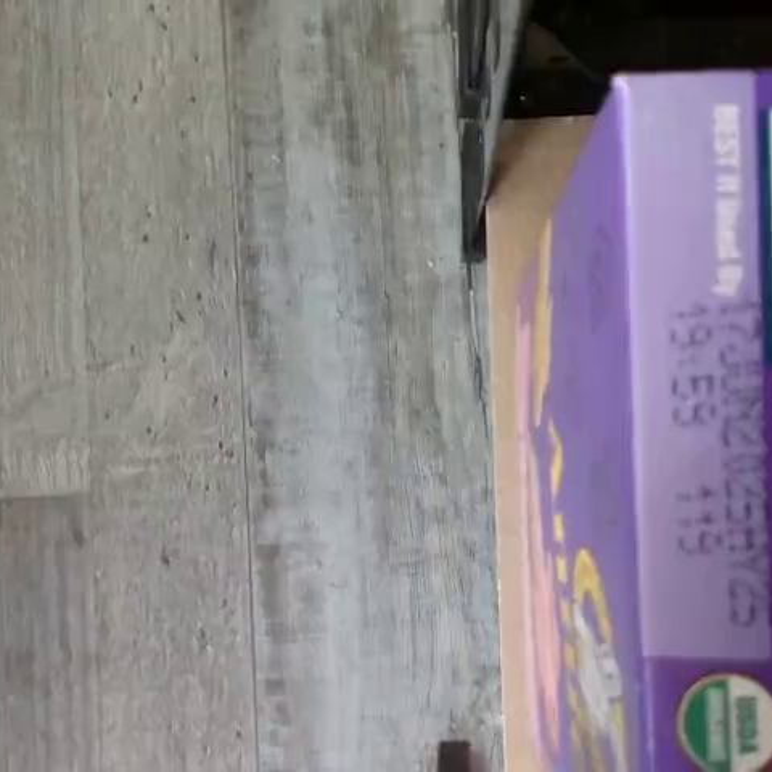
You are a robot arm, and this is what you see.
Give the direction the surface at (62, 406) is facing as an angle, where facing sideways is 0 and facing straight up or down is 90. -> About 90°.
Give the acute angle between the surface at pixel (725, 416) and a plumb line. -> About 82°.
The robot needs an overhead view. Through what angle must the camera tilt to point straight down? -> About 3°.
